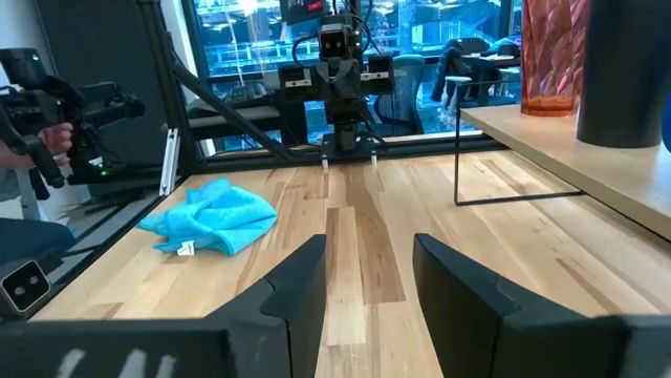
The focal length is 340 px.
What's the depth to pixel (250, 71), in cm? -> 362.1cm
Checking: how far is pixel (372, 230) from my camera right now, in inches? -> 19.1in
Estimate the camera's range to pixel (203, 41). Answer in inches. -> 141.0in
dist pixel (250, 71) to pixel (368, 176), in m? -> 3.354m
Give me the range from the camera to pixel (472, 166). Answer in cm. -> 68.6cm
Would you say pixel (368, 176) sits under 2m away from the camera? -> yes
